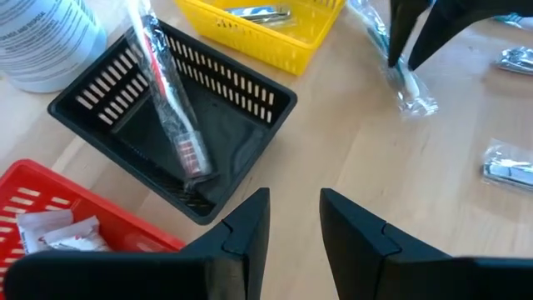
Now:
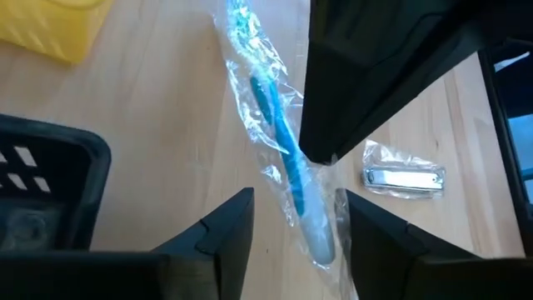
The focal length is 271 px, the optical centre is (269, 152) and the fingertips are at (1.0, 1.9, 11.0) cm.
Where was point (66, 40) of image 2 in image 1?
[298, 65]
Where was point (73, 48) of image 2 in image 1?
[300, 68]
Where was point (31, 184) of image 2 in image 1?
[265, 116]
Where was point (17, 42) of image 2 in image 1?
[279, 66]
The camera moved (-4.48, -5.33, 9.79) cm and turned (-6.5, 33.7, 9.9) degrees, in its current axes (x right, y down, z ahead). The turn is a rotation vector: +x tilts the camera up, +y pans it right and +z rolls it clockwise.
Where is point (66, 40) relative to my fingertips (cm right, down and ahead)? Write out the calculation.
Match in image 1: (298, 65)
Lens distortion: small, but the shift is too small to rely on once the turn is undone
Estimated depth ~ 10.6 cm
Right of the camera ~ -8.1 cm
Down from the camera ~ -4.5 cm
Offset = (right, down, depth) - fingertips = (-8.1, -4.5, 10.6) - (1.0, 1.9, 11.0) = (-9.1, -6.4, -0.4) cm
Between the fingers? no
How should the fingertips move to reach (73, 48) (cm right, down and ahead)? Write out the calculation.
Match in image 1: (300, 68)
Lens distortion: small, but the shift is too small to rely on once the turn is undone
Estimated depth ~ 11.3 cm
Right of the camera = (x - centre x) * depth / focal length = (73 - 269) * 11.3 / 271 = -8.2 cm
Down from the camera = (y - centre y) * depth / focal length = (48 - 152) * 11.3 / 271 = -4.3 cm
Offset = (right, down, depth) - fingertips = (-8.2, -4.3, 11.3) - (1.0, 1.9, 11.0) = (-9.2, -6.2, 0.3) cm
Between the fingers? no
